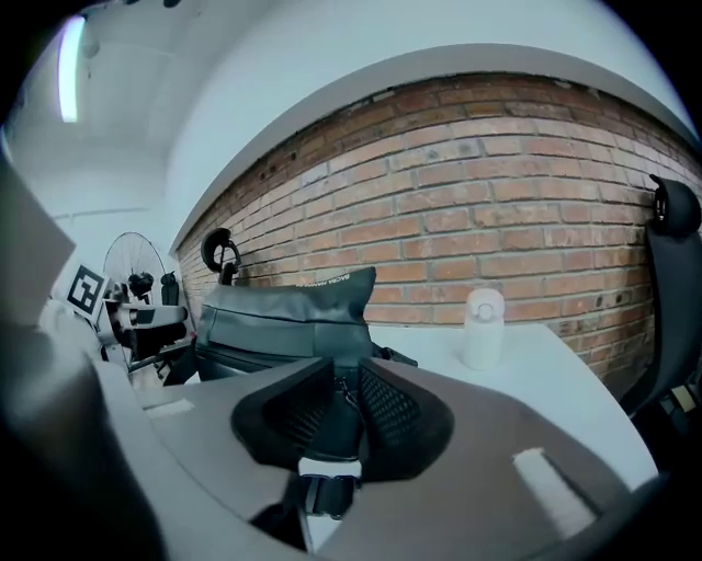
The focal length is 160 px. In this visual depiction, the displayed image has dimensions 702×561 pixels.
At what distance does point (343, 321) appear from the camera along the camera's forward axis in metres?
0.148

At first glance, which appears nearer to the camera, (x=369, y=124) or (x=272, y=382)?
(x=272, y=382)

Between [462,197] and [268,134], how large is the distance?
2.050 ft

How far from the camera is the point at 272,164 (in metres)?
0.569

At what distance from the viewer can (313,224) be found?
529 mm

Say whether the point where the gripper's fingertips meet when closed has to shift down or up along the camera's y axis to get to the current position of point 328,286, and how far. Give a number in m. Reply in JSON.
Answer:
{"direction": "up", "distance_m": 0.043}

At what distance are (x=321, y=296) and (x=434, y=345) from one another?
311 millimetres

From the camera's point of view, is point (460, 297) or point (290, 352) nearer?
point (290, 352)

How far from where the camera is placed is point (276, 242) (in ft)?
2.041

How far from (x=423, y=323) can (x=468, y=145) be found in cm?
48.0

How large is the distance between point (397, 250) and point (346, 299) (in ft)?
1.005

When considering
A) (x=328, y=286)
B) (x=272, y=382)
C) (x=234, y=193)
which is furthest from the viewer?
(x=234, y=193)

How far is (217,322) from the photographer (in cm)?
20.9

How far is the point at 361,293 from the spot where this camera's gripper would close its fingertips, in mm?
76

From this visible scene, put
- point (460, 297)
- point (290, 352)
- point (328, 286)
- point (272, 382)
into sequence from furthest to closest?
point (460, 297), point (328, 286), point (290, 352), point (272, 382)

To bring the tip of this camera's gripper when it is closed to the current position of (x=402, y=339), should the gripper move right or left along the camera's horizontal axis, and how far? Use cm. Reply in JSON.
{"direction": "right", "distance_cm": 14.1}

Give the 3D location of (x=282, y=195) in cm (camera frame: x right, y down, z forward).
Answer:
(-26.1, -31.7, 57.1)

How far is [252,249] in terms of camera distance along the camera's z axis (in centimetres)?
70.9

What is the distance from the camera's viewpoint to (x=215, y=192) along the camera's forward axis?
0.685 meters

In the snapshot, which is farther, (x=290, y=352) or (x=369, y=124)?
(x=369, y=124)

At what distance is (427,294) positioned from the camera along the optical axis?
40.7 cm

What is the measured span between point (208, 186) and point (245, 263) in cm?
44.0

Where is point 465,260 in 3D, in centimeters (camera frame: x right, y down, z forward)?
(27.7, -4.3, 35.1)

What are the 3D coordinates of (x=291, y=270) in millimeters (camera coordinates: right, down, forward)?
(-226, -30, 610)

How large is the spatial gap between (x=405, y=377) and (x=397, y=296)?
379 mm

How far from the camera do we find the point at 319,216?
1.680ft

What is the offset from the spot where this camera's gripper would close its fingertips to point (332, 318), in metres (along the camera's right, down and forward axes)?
(-0.010, -0.015, 0.046)
